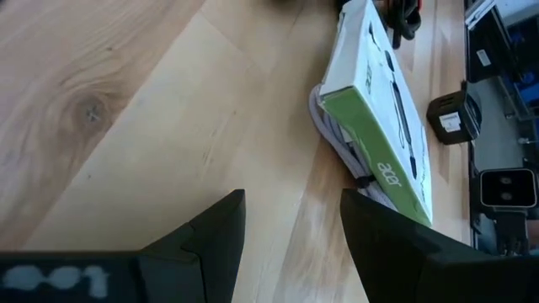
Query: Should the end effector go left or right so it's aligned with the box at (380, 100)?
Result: Right
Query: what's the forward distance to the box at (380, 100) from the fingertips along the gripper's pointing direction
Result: 2.9 centimetres
